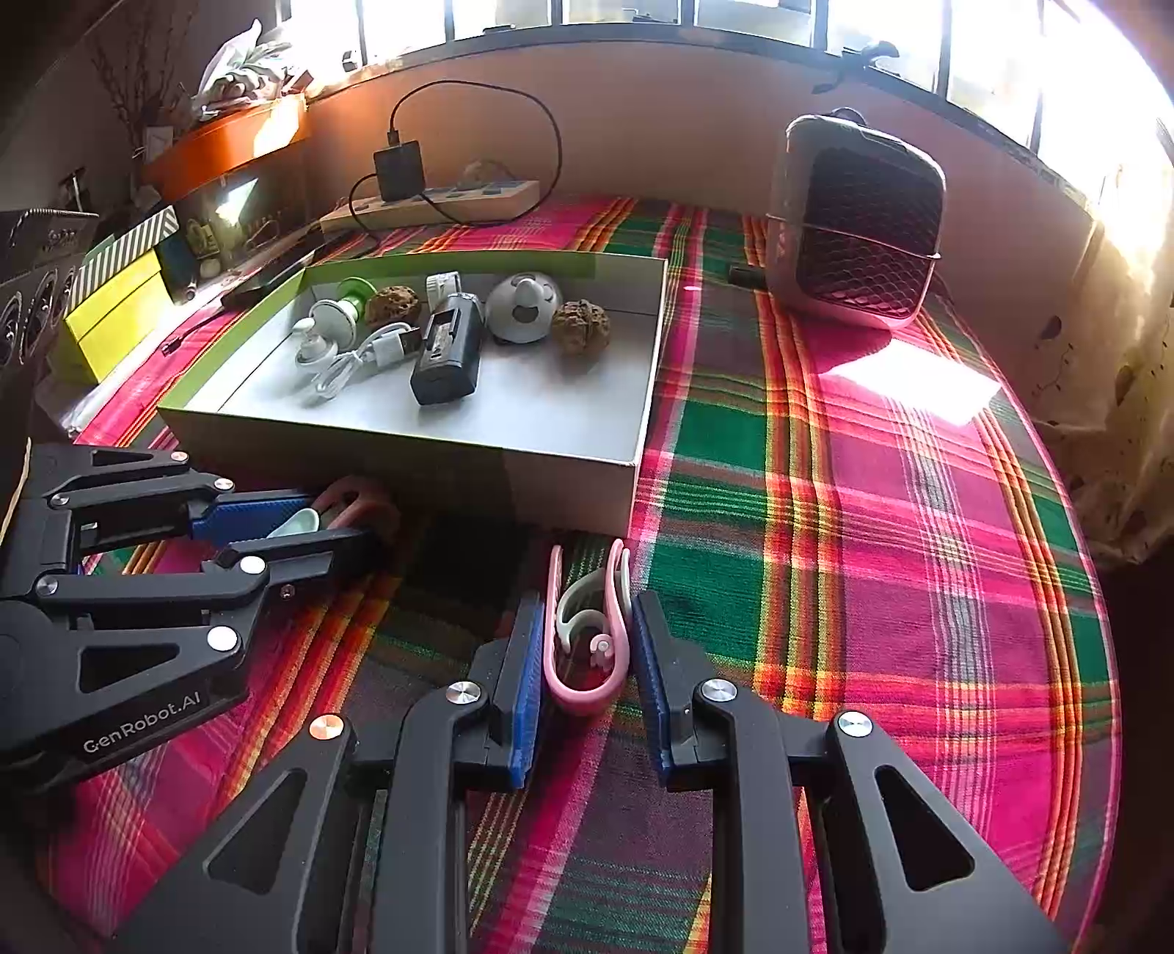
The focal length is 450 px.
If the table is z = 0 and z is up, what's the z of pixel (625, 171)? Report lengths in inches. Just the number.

1.2

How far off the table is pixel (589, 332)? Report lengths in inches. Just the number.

0.8

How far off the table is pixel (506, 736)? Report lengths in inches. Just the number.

1.6

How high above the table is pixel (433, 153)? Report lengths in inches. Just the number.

2.5

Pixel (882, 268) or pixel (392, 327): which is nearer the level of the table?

pixel (392, 327)

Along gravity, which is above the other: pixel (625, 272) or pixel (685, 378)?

pixel (625, 272)

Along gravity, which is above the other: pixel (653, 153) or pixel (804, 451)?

pixel (653, 153)

